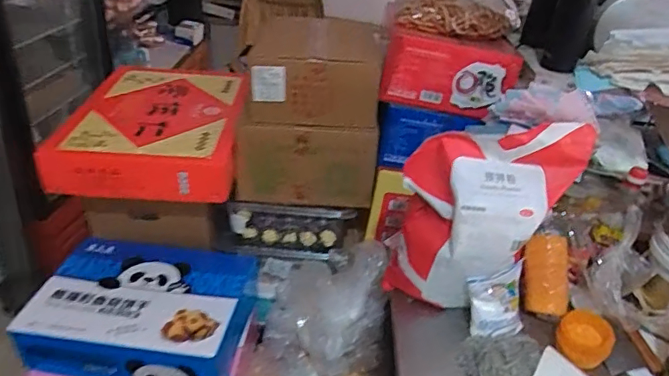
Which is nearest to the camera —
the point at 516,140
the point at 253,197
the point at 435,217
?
the point at 516,140

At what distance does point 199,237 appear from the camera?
117.2 centimetres

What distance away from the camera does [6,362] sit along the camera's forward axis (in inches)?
68.80

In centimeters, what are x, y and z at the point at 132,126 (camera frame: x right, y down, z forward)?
(-44.1, -13.3, 111.3)

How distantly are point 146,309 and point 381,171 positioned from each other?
0.56 meters

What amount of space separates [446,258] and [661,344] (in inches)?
17.62

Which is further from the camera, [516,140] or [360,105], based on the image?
[360,105]

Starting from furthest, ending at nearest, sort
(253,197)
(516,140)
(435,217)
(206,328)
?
1. (253,197)
2. (206,328)
3. (435,217)
4. (516,140)

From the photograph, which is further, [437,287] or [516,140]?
[437,287]

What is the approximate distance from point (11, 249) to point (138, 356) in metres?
1.29

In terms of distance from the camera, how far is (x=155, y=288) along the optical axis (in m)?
1.06

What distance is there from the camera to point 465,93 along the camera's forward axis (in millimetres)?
1042

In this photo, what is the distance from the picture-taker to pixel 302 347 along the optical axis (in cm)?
106.8

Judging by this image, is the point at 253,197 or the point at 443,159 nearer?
the point at 443,159

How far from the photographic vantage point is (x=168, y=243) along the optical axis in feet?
3.89

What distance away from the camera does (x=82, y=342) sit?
950mm

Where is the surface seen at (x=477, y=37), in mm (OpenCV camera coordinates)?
(300, -316, 1074)

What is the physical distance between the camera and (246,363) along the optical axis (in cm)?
117.6

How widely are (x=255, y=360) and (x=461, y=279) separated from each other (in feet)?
1.81

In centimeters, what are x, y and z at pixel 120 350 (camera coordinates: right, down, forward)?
(-39.7, 30.0, 94.5)

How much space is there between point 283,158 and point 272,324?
0.36m

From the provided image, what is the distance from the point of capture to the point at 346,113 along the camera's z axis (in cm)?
105.5

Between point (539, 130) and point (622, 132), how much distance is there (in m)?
0.48
